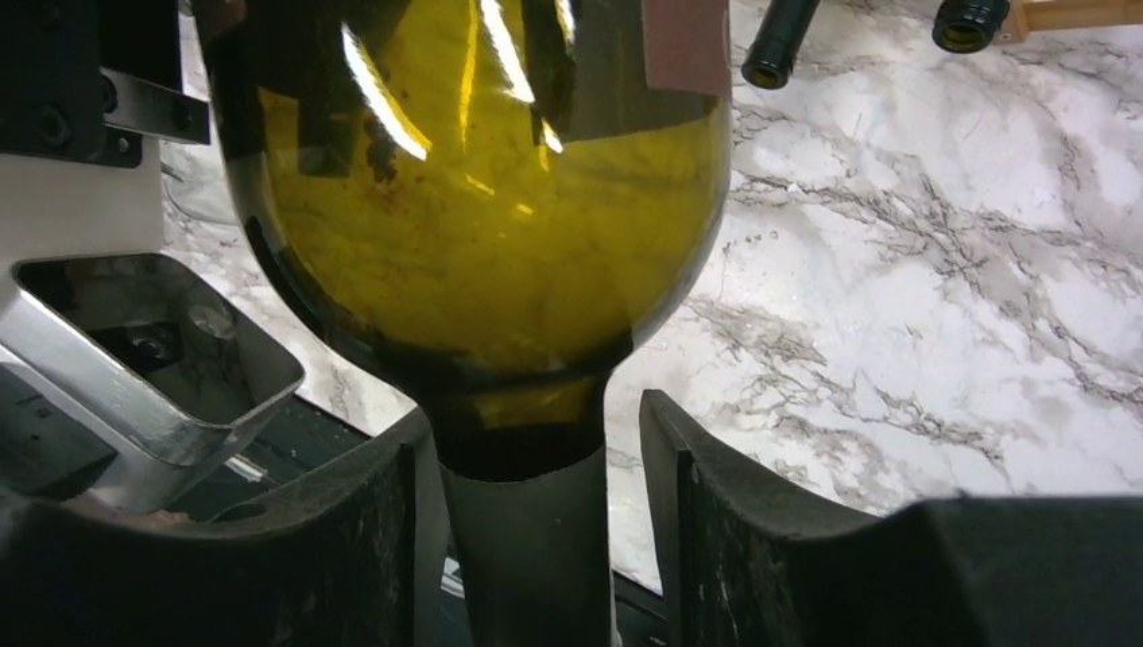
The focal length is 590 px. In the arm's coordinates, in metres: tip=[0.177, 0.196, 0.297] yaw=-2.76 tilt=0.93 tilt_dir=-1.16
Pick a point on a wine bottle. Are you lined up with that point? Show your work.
Wine bottle: at (477, 185)
Where the gripper would land if lowered straight down: (554, 401)
Gap right in the image: about -0.001 m
Gap up in the image: about 0.032 m
Image right, in the arm's axes = (cos(yaw), sin(yaw)) = (cos(-2.76), sin(-2.76)) = (-0.928, -0.372)
Image up, in the arm's axes = (-sin(yaw), cos(yaw)) = (0.372, -0.928)
Move = gap right * image right + gap up * image up = -0.001 * (-0.928, -0.372) + 0.032 * (0.372, -0.928) = (0.013, -0.029) m
Goal = tip + move = (0.177, 0.196) + (0.013, -0.029) = (0.190, 0.167) m
Length of the move = sqrt(0.013^2 + (-0.029)^2) = 0.032 m
Lined up (within 0.02 m)? 0.032 >= 0.02, so no
